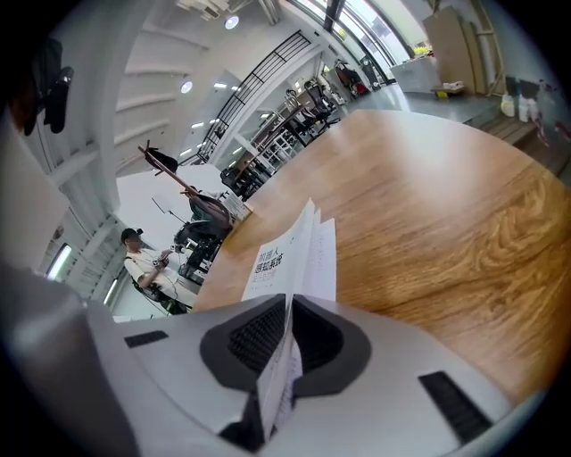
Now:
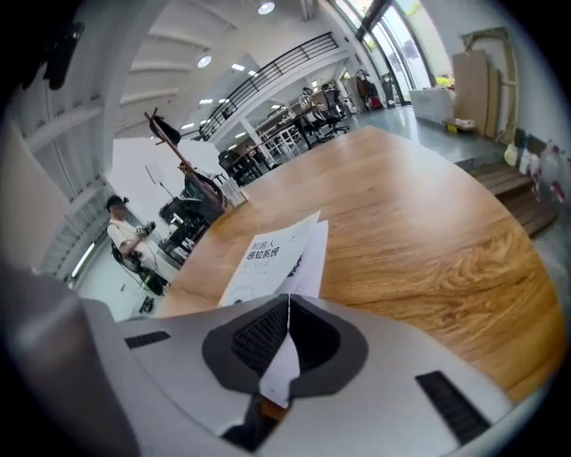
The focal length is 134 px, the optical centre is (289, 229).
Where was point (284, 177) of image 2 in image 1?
[283, 181]
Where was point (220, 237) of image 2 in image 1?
[231, 254]
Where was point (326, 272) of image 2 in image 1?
[339, 275]
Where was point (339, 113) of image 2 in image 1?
[327, 107]
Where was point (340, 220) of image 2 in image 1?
[345, 210]
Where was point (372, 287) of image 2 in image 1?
[398, 285]
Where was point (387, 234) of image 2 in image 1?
[404, 215]
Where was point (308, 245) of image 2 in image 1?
[312, 246]
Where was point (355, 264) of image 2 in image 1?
[372, 259]
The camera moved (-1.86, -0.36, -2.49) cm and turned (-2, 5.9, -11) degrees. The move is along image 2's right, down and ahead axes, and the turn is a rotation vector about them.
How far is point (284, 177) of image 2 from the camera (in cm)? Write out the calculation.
In image 1: (283, 181)
Lens distortion: small
Without the rotation = (283, 181) rotated by (2, -5.9, 11) degrees = (279, 174)
Shift in x = 279 - 284 = -5 px, too small to triangulate
Depth by eye: about 59.3 cm
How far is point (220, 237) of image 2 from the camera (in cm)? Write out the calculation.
In image 1: (231, 254)
Lens distortion: small
Without the rotation = (231, 254) rotated by (2, -5.9, 11) degrees = (211, 237)
Shift in x = 211 - 220 = -9 px, too small to triangulate
Depth by eye: about 49.4 cm
